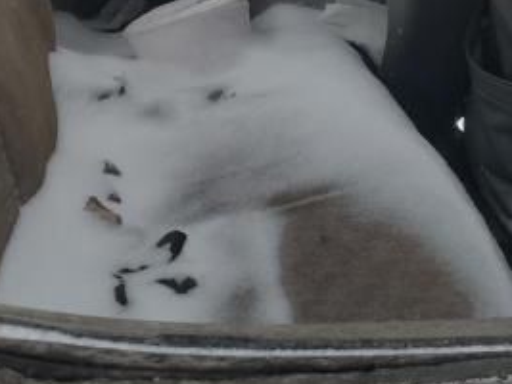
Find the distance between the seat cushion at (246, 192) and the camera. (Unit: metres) about 2.29 meters
